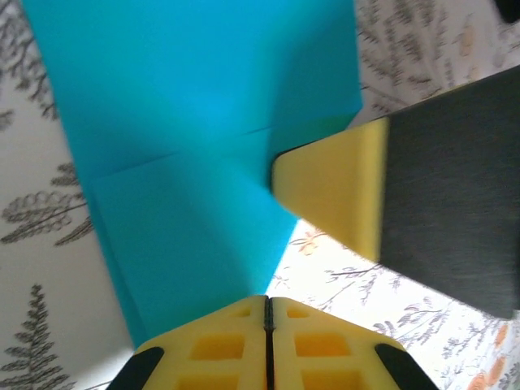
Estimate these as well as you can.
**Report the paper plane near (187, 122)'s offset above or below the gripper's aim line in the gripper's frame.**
5.2 centimeters up.

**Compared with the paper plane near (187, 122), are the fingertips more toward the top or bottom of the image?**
Bottom.

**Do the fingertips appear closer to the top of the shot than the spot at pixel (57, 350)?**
Yes.

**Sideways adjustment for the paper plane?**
2.3 centimeters to the left.

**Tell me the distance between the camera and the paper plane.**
8.8 centimeters.

